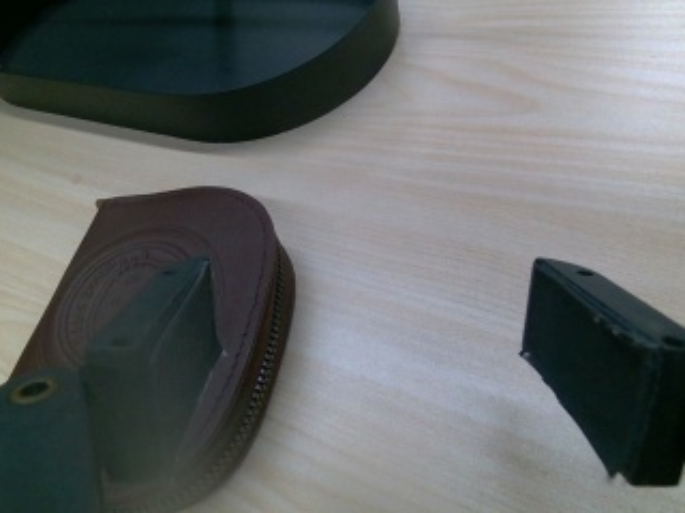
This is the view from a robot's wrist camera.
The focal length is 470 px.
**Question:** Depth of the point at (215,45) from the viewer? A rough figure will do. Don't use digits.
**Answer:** twenty-seven centimetres

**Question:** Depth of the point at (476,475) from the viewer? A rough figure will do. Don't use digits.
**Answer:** thirteen centimetres

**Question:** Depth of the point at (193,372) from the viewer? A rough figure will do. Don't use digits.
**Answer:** nine centimetres

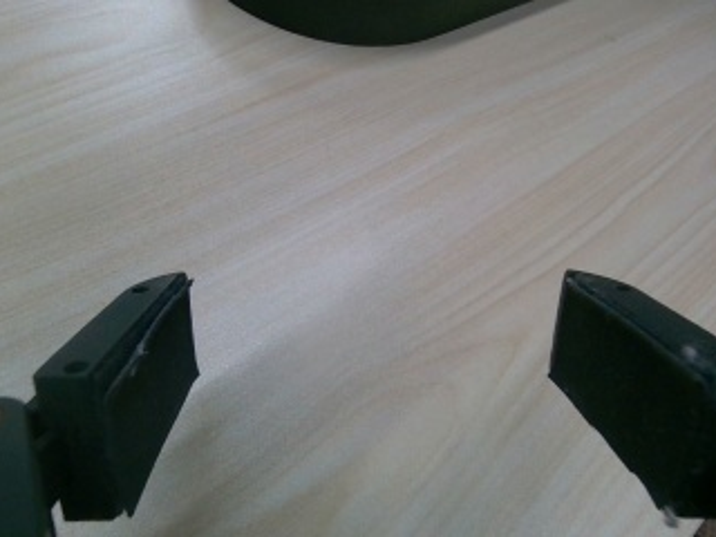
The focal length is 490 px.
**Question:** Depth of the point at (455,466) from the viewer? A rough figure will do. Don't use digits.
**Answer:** fourteen centimetres

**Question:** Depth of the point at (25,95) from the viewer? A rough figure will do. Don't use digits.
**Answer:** fifteen centimetres

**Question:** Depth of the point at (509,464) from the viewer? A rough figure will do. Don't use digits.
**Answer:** fourteen centimetres

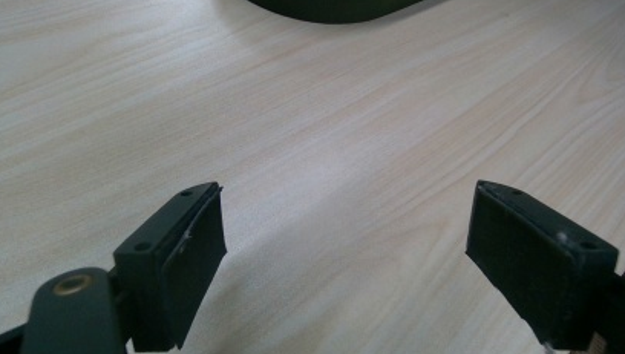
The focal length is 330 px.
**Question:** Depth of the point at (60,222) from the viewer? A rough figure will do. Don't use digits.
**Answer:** thirteen centimetres

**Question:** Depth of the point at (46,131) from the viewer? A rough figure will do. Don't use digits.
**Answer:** fourteen centimetres

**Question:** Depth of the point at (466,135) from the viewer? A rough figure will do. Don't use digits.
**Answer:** eighteen centimetres

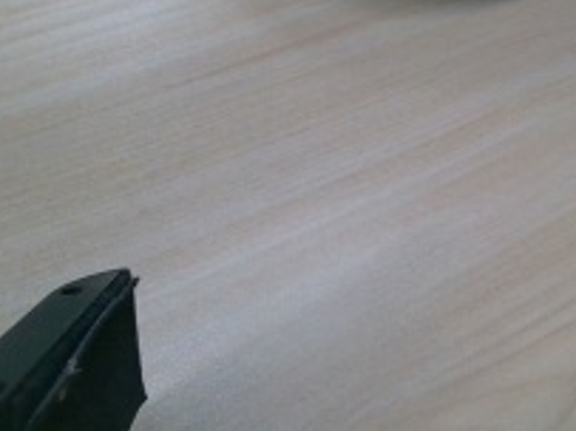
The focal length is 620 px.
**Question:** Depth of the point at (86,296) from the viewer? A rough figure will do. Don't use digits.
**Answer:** nine centimetres

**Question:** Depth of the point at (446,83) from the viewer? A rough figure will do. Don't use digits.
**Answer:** nineteen centimetres

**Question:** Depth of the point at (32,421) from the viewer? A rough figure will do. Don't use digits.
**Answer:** six centimetres

